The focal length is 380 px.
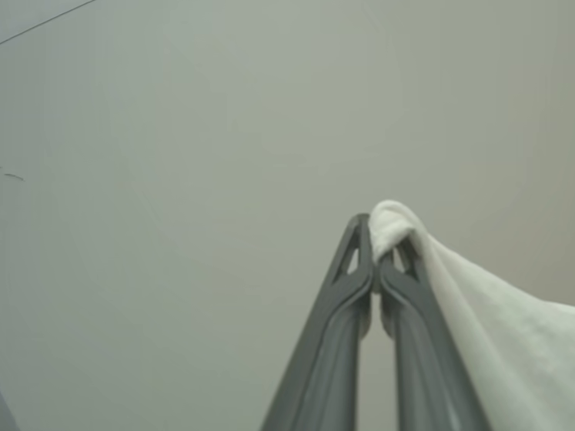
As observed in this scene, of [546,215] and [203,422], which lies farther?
[203,422]

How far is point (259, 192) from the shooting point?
0.456 m

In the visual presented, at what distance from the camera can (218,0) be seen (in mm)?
453

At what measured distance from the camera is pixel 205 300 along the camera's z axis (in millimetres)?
481

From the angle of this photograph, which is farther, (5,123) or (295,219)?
(5,123)

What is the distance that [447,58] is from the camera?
1.354 feet

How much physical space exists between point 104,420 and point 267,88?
460 millimetres

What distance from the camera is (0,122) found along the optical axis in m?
0.531

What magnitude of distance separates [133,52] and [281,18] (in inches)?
7.12

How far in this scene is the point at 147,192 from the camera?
1.569 ft

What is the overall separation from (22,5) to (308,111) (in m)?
0.400

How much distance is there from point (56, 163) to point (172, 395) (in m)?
0.319

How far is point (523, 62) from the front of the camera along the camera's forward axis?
397mm

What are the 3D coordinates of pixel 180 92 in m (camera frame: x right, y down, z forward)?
(-0.123, -0.146, 0.466)

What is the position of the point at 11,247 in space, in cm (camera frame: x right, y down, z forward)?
(-34.0, 3.9, 53.0)

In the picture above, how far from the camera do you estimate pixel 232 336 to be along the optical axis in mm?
483

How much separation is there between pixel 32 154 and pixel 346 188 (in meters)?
0.392

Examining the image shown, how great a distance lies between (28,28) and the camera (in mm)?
522

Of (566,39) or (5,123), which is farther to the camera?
(5,123)

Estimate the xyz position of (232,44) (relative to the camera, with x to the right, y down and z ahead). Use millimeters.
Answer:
(-63, -204, 453)

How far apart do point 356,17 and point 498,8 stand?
17.3 cm
